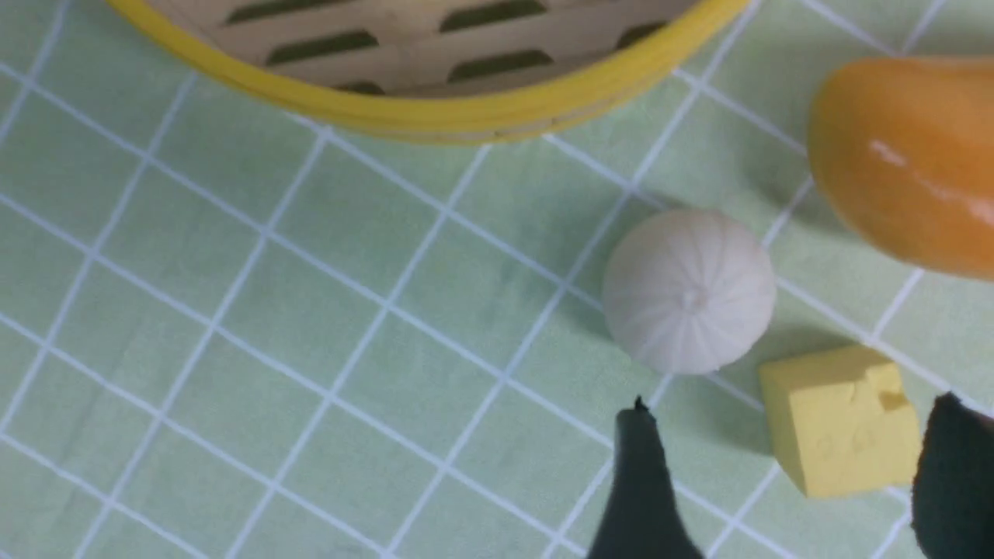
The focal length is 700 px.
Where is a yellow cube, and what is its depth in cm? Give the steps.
Position in the image: (842, 418)
Edge pixels: (829, 349), (857, 493)
Size in the image = √((857 - 829)² + (493 - 349)²) = 147 px
Physical size ≈ 4.6 cm
Distance from the camera = focal length · physical size / size in the image = 700 · 4.6 / 147 = 21.9 cm
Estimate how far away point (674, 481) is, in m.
0.250
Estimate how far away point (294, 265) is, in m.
0.242
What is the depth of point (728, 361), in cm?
20.8
